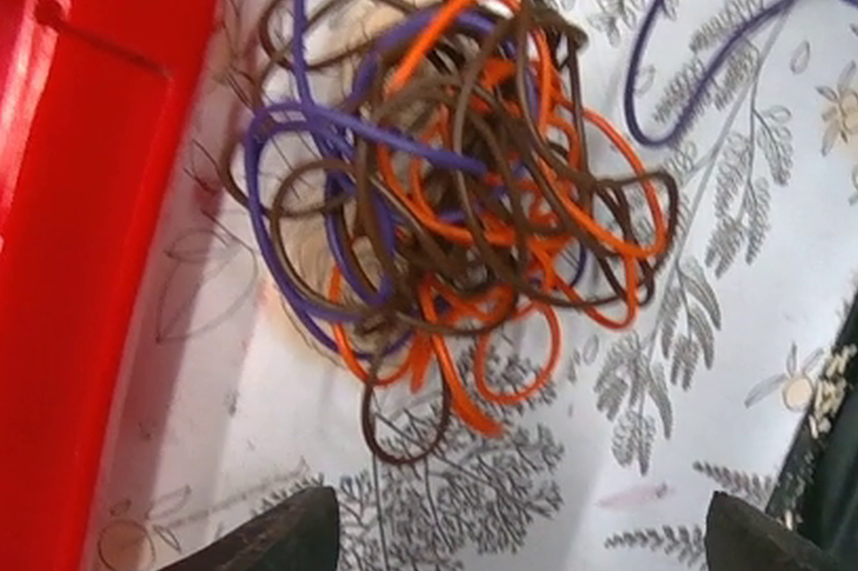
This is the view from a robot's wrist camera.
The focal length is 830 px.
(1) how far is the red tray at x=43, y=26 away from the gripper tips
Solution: Distance is 4.0 inches.
